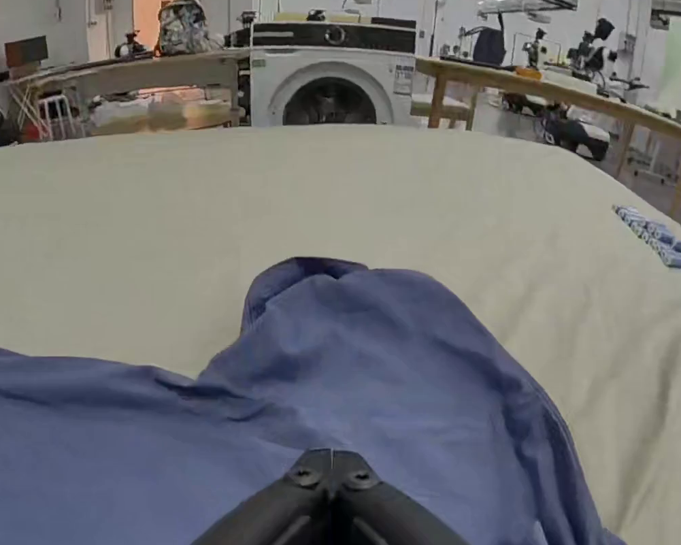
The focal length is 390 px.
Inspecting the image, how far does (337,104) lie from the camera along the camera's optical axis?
4.505 ft

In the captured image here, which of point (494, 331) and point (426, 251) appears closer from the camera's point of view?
point (494, 331)

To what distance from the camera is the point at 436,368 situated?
271 millimetres

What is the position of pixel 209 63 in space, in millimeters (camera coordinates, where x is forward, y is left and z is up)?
(1324, 509, 824)

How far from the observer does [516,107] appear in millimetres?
5617

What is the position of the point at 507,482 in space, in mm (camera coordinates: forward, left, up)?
(194, -100, -123)

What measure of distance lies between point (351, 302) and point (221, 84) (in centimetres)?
149.2

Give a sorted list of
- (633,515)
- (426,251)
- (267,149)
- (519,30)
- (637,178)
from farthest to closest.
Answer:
(519,30) → (637,178) → (267,149) → (426,251) → (633,515)

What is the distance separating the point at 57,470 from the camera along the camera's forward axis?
0.177 meters

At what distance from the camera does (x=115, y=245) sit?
38.8 cm

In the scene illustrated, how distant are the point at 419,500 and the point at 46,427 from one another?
246mm

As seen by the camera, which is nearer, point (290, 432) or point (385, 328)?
point (290, 432)

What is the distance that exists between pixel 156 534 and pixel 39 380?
15.8cm

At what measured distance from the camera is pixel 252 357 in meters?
0.238

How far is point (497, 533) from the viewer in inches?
6.59

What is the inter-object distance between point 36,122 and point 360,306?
4868mm

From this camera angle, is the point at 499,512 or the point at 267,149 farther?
the point at 267,149

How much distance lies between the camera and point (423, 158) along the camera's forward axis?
70.9 centimetres

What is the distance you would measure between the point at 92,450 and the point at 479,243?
421 mm

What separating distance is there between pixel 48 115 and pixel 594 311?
4889mm

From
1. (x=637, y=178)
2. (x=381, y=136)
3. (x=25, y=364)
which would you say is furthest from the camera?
(x=637, y=178)

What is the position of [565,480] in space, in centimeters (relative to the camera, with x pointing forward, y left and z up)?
(17.9, -13.1, -11.9)

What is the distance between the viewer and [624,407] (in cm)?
23.3
